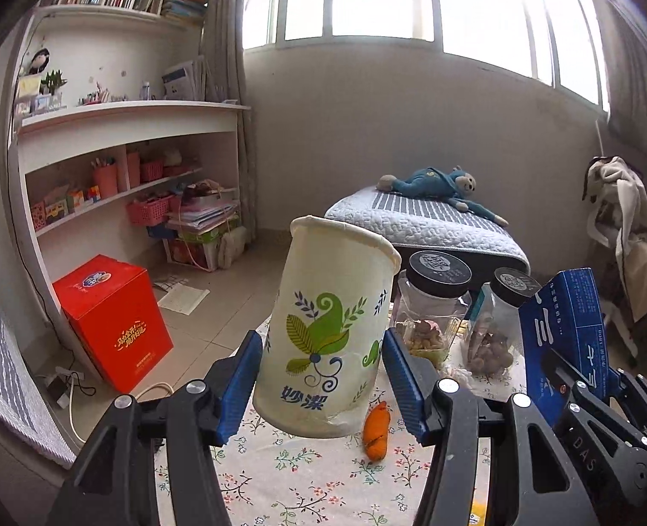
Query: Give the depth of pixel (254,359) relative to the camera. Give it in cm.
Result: approximately 9.6 centimetres
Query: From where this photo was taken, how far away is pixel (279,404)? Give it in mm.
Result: approximately 84 millimetres
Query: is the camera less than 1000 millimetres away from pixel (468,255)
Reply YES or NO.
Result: YES
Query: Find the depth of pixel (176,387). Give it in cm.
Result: approximately 58.0 centimetres
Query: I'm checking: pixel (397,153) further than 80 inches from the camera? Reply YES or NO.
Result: NO
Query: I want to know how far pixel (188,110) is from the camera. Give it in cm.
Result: approximately 73.9 centimetres
